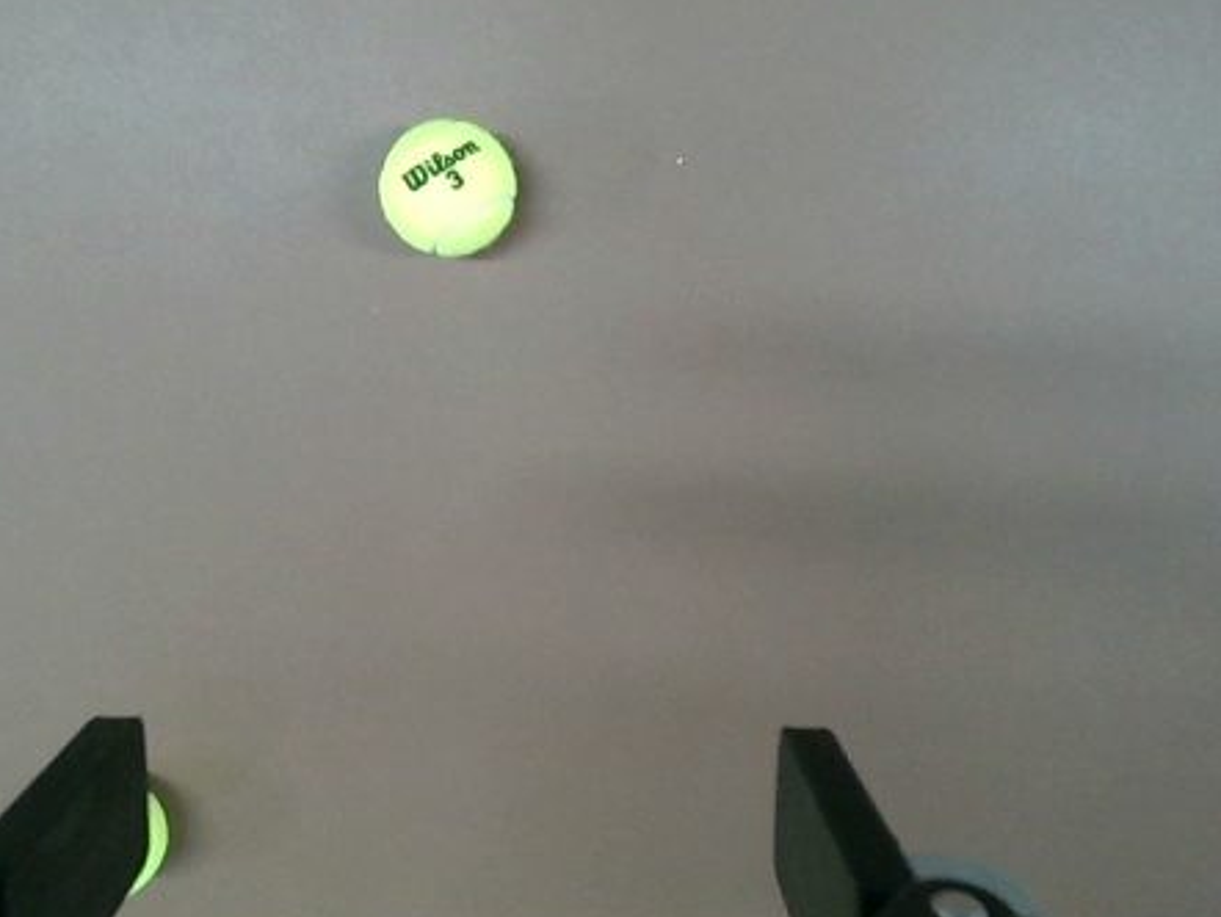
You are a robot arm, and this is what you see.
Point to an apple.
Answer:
I can't answer that: there isn't an apple in the photo.
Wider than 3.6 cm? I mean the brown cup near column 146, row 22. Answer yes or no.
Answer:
I can't find the brown cup in this picture.
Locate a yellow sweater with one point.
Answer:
I can't see the yellow sweater here.
